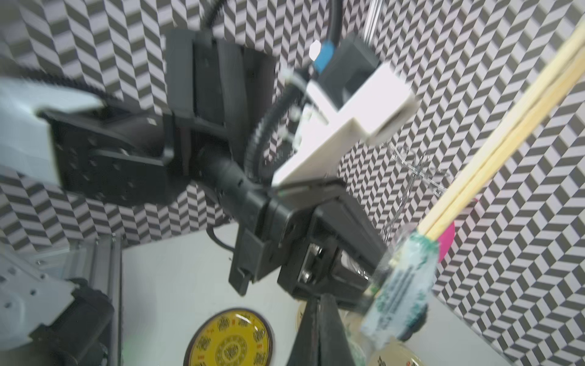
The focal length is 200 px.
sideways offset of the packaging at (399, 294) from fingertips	right 0.042m
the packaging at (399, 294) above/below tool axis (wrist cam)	up 0.005m
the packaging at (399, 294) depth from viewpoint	0.095m
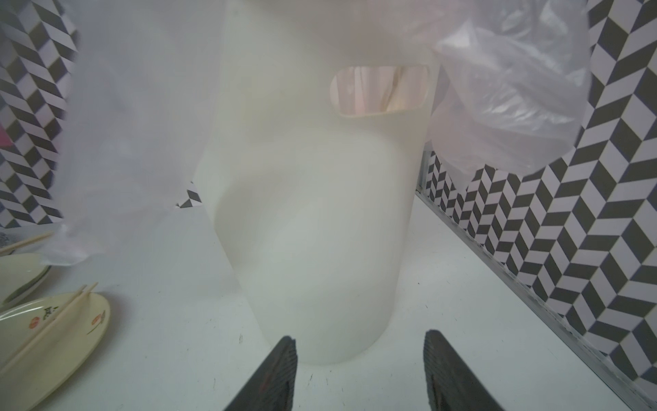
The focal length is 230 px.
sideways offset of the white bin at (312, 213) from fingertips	left 0.020m
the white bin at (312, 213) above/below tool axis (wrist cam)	up 0.031m
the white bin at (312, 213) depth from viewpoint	0.129m
